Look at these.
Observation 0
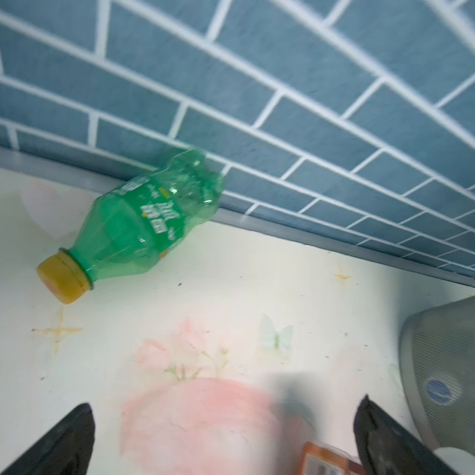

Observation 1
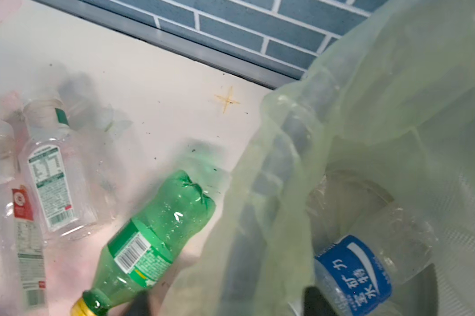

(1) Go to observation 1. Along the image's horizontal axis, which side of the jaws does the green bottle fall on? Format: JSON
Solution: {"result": "left"}
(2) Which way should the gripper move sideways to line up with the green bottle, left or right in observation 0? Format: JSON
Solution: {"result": "left"}
